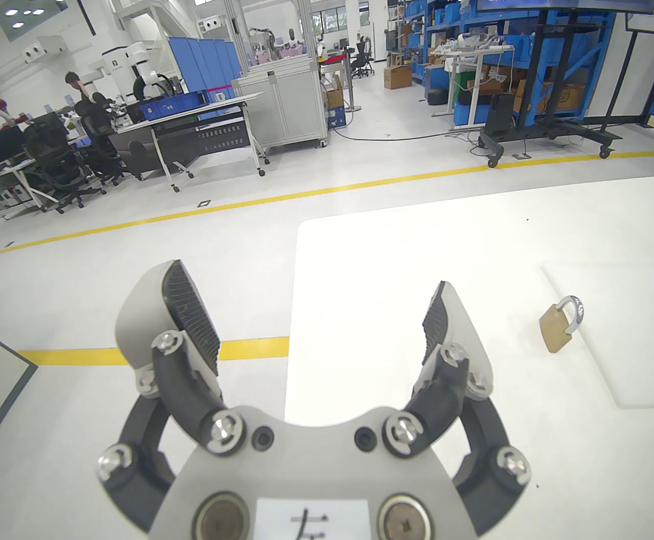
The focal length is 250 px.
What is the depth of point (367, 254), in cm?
40.9
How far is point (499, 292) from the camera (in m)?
0.319
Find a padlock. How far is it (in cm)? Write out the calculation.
Pixel: (559, 328)
Edge pixels: (544, 341), (581, 300)
Size in the image = √((581 − 544)² + (341 − 300)²) = 55 px
Actual size ≈ 5.9 cm
Depth = focal length × actual size ÷ size in the image = 250 × 5.9 ÷ 55 = 26.8 cm
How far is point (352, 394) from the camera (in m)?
0.267
